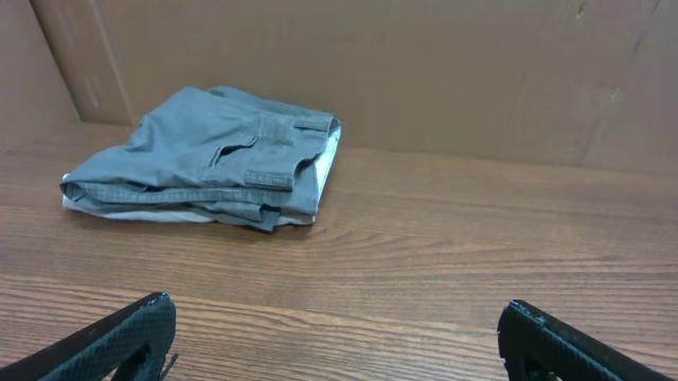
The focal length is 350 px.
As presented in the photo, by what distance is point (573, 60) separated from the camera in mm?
508

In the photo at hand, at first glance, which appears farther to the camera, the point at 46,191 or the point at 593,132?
the point at 593,132

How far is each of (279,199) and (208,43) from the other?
346 millimetres

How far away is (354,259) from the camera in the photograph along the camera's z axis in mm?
364

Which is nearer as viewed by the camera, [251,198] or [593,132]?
[251,198]

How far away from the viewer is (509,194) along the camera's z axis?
50.1cm

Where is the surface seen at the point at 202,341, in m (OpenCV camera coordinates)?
(-0.110, 0.119, 0.272)

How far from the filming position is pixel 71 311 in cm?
28.9

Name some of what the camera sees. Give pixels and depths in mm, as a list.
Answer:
- brown cardboard wall (424,64): 530 mm

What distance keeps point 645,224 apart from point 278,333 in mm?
492

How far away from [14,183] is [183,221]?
10.42 inches

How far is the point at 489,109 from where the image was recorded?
556 millimetres

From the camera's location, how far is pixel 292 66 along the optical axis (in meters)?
0.55

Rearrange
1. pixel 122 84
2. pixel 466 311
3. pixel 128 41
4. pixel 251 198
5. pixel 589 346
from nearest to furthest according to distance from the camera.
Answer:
pixel 589 346 → pixel 466 311 → pixel 251 198 → pixel 128 41 → pixel 122 84

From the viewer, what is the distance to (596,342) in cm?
6.9

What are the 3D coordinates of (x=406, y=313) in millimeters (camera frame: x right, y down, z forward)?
(59, 109, 306)

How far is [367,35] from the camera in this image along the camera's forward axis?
0.52 metres

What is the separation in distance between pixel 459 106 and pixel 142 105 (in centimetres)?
55.5
